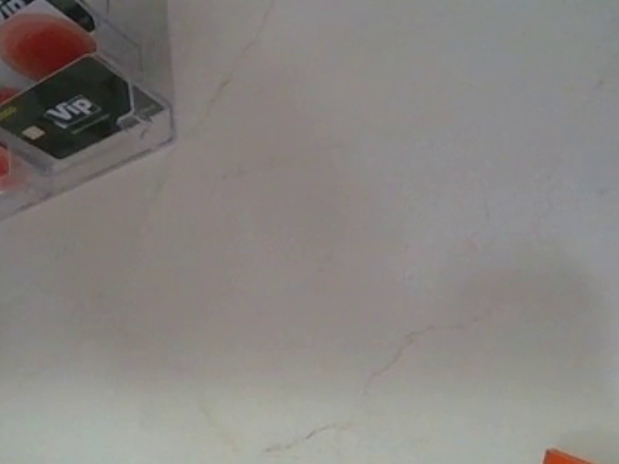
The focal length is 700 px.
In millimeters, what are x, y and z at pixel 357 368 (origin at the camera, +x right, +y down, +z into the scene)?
(19, 55, 285)

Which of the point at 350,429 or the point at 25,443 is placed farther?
the point at 25,443

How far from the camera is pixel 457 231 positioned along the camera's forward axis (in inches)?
10.83

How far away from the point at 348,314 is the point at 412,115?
88mm

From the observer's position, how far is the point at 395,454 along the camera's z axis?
0.269 meters

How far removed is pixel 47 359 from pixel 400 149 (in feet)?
0.758

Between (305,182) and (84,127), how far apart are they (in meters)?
0.140

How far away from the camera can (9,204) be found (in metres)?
0.435

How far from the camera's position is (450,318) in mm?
269

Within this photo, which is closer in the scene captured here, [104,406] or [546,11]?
[546,11]

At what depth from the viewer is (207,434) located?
12.49 inches

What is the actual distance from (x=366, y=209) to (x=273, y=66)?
0.093 metres

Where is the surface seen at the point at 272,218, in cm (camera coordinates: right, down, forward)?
(-1.7, -0.6, 32.4)

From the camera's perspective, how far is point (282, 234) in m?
0.318

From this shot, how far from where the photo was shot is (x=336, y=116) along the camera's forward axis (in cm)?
31.7

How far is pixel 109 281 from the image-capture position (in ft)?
1.221

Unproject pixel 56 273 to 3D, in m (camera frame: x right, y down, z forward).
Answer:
(-0.146, 0.024, 0.397)

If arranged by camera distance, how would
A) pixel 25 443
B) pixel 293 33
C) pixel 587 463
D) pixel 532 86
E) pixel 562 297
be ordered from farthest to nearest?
pixel 25 443
pixel 293 33
pixel 532 86
pixel 562 297
pixel 587 463

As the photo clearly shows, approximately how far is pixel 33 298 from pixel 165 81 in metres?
0.149

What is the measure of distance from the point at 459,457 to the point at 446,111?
0.443 ft

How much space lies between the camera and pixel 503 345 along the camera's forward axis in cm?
25.6

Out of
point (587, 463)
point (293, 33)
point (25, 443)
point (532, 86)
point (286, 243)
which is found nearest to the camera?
point (587, 463)

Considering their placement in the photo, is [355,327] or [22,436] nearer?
[355,327]
